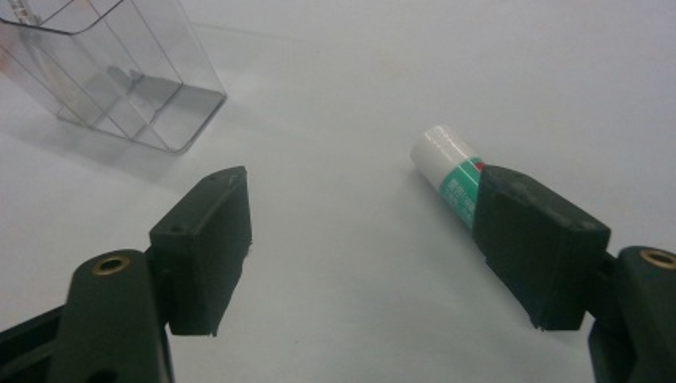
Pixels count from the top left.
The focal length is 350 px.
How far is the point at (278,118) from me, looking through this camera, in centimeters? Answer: 22.7 centimeters.
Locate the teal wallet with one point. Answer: There isn't a teal wallet in this view.
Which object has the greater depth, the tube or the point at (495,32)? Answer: The point at (495,32).
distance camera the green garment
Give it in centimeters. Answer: I don't see a green garment.
